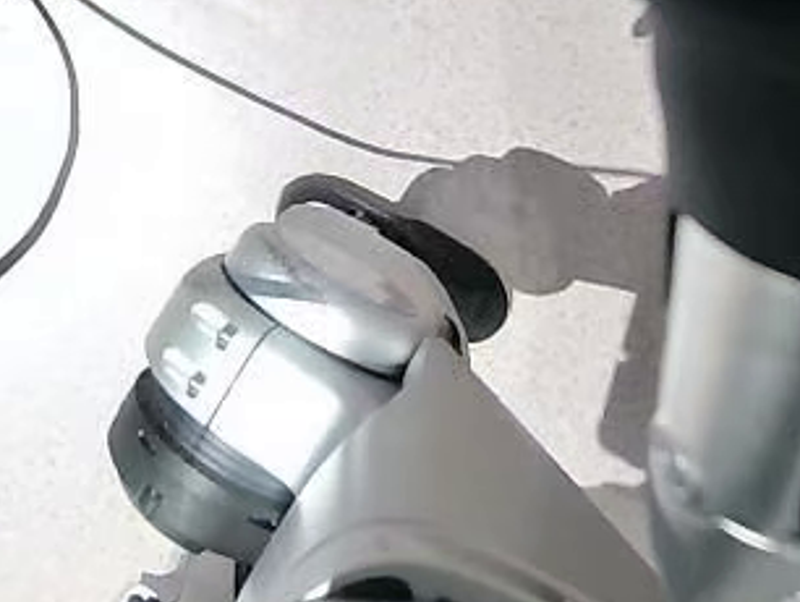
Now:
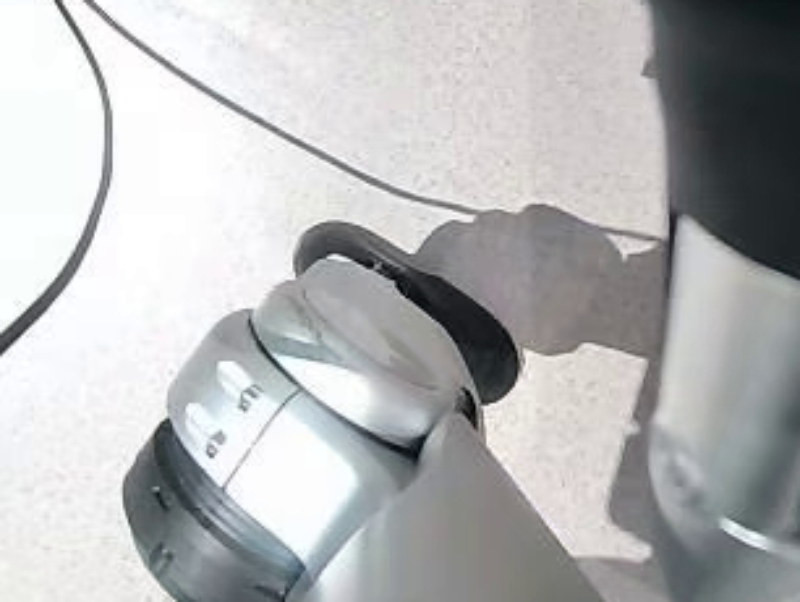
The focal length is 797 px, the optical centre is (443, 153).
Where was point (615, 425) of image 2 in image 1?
[607, 353]
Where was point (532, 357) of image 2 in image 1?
[521, 297]
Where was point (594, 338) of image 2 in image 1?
[583, 274]
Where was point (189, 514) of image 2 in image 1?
[175, 454]
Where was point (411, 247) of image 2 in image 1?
[393, 195]
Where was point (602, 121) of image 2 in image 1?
[574, 55]
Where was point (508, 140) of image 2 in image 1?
[481, 80]
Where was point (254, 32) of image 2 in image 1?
out of view
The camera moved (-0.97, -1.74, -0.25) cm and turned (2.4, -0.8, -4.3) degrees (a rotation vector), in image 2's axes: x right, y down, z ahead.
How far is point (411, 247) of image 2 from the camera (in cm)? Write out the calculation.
In image 1: (393, 195)
Lens distortion: small
Corrected for the turn = (393, 195) rotated by (-2.4, 0.8, 4.3) degrees = (400, 225)
Shift in y = 225 − 247 = -22 px
Pixels from centre = 225 − 153 = 72 px
Depth = (focal length × move down − pixels from centre × move ahead) / shift = (797 × (-1.74) − 72 × (-0.25)) / (-22) = (-1386.78 − (-18)) / (-22) = -1368.78 / (-22) = 62.2 cm
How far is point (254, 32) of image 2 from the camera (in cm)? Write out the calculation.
In image 1: out of view, so can't triangulate
Depth ≈ 63.1 cm
